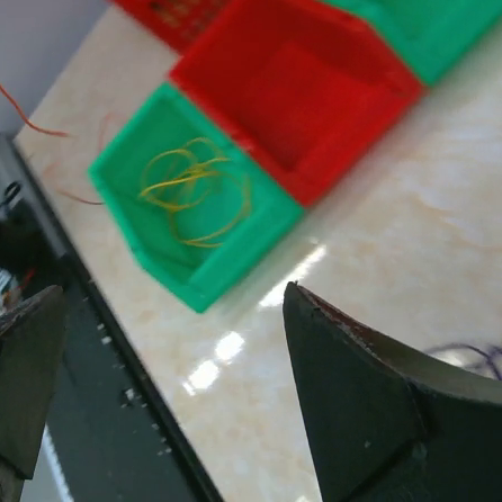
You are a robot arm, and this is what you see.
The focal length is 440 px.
The estimated width of the red bin at 290,73 is 11.8 centimeters.
The green plastic bin at 198,274 measures 11.7 centimeters across.
The range from the camera to the red bin at 290,73 is 42.4 centimeters.
The green plastic bin at 198,274 has a depth from the camera of 35.7 centimeters.
